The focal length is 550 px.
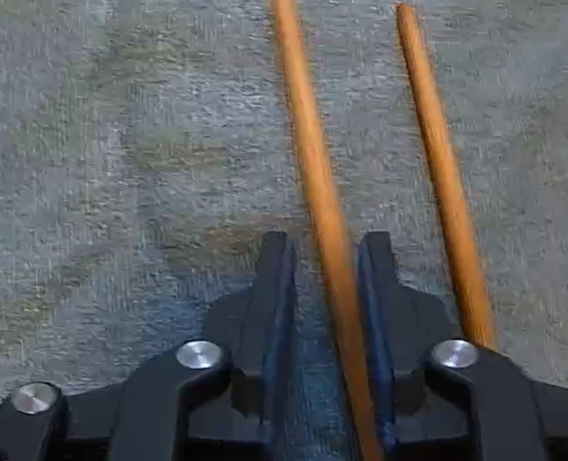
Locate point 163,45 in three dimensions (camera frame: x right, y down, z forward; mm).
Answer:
(-32, -47, 133)

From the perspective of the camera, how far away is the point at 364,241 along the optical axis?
0.12 metres

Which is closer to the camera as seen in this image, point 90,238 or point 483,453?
point 483,453

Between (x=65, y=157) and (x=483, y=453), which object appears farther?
(x=65, y=157)

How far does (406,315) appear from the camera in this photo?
0.297 ft

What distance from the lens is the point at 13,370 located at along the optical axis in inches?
4.86

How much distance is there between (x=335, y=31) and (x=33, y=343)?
114 mm

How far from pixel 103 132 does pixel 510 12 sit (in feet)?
0.40

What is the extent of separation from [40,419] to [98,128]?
83mm

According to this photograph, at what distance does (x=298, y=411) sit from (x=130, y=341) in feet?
0.14

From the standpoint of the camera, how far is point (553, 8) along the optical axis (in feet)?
0.47

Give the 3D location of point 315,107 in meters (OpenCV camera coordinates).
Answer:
(0.008, -0.031, 0.134)

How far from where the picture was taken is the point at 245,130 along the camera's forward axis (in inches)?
5.26

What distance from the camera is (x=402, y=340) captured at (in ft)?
0.28

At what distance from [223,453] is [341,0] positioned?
0.12 m

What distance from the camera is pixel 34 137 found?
12.9cm

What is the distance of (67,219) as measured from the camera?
0.13 metres

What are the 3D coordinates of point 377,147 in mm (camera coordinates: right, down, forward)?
(24, -21, 136)

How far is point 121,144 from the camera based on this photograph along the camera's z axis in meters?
0.13

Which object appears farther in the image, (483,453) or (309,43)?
(309,43)

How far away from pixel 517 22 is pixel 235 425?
0.447ft
